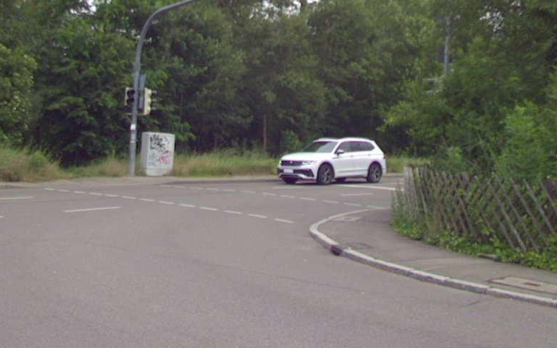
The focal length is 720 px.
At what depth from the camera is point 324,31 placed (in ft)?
139

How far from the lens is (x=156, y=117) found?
2995cm

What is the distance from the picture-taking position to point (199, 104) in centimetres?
3079

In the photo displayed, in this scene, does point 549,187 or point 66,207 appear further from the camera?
point 66,207

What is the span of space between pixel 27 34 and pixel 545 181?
74.3ft

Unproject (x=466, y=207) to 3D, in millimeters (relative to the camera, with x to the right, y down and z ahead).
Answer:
(2678, 441, 10672)

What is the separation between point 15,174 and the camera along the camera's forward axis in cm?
2090

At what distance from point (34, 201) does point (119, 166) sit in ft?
34.8

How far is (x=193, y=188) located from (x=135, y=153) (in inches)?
119

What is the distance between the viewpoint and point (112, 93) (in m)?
28.0

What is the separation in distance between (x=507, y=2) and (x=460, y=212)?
4.12m

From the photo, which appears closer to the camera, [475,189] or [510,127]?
[475,189]

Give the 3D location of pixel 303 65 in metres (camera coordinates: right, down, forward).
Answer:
(1.23, -5.33, 35.92)

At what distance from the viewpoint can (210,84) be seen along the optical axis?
101 feet

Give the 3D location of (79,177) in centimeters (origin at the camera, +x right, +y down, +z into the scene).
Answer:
(-730, 13, 2596)

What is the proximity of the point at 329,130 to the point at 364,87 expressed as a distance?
11.0 ft

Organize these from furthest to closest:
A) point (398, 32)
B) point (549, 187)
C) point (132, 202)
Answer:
1. point (398, 32)
2. point (132, 202)
3. point (549, 187)

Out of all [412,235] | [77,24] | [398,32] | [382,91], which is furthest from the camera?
[398,32]

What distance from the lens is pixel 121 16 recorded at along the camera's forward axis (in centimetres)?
2921

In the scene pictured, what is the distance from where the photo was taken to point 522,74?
42.7 ft

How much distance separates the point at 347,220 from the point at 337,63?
27511 millimetres

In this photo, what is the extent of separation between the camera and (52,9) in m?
32.0

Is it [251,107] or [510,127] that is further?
[251,107]
